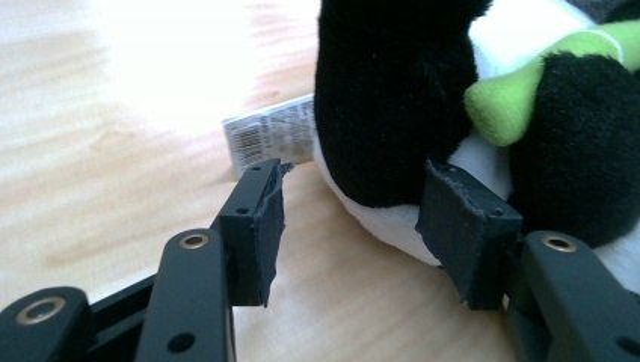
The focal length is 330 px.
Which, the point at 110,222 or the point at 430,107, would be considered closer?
the point at 430,107

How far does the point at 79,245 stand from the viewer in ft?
0.458

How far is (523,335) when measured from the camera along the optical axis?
66mm

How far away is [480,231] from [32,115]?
0.717 feet

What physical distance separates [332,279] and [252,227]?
87 mm

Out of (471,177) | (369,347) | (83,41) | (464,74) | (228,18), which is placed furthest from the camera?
(228,18)

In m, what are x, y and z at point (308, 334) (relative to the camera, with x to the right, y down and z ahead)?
(-0.005, 0.064, 0.137)

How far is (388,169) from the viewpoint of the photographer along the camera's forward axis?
0.124m

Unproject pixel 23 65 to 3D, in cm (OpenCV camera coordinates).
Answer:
(-17.5, -6.8, 19.2)

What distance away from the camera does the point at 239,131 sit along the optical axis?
16.3cm

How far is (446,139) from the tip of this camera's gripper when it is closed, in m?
0.039

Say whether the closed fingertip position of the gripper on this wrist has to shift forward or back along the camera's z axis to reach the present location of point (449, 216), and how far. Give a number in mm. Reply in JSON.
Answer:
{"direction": "back", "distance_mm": 24}

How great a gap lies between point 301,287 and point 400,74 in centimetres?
9.8

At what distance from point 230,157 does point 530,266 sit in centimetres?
15.1

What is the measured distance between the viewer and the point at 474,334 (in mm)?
150

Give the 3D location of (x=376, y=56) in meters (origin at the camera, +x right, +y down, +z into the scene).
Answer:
(0.019, -0.042, 0.109)

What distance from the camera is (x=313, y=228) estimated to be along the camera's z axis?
166mm

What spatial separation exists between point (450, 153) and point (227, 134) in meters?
0.104

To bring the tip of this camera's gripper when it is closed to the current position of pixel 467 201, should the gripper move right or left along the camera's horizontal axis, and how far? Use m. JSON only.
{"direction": "right", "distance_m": 0.026}

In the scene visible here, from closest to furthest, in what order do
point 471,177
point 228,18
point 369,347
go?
point 471,177 < point 369,347 < point 228,18

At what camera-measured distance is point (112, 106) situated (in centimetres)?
18.7

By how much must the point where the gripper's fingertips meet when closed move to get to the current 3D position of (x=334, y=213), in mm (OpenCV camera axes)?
(-2, 15, 62)

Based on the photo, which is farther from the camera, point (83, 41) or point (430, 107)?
point (83, 41)

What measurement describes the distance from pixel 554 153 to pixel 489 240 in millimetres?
51

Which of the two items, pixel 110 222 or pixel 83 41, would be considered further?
pixel 83 41

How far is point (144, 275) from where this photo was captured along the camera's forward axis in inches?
5.42

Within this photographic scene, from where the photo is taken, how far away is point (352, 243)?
0.541ft
